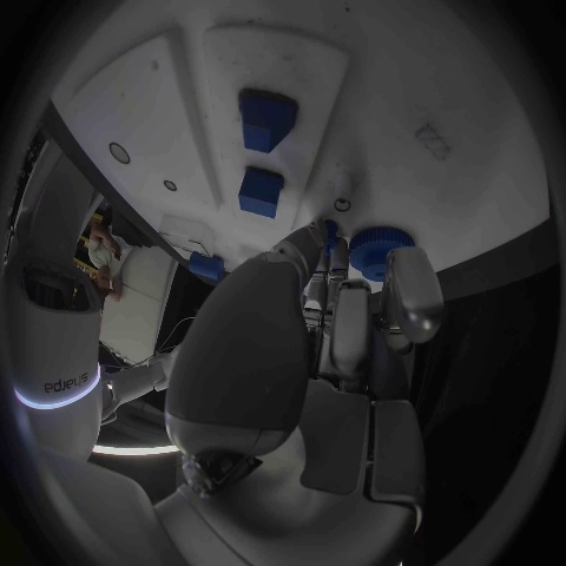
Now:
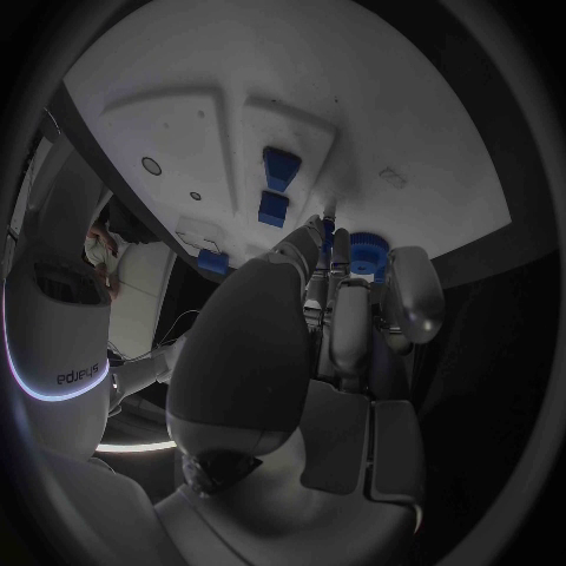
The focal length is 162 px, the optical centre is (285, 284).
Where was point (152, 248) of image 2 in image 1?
[156, 251]
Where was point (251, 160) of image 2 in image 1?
[225, 119]
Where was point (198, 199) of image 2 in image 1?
[174, 190]
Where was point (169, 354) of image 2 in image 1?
[166, 362]
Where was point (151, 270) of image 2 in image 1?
[154, 274]
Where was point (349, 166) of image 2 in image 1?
[372, 121]
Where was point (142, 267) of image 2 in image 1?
[145, 270]
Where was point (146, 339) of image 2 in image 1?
[150, 342]
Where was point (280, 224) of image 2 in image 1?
[271, 213]
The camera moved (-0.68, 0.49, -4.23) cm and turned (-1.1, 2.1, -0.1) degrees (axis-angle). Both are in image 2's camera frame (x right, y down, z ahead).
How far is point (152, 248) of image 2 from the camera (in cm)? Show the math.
Same point in image 1: (156, 251)
Lens distortion: too large to triangulate
Depth: about 131.4 cm
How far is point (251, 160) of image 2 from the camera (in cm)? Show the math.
Same point in image 1: (225, 119)
Lens distortion: too large to triangulate
Depth: about 9.7 cm
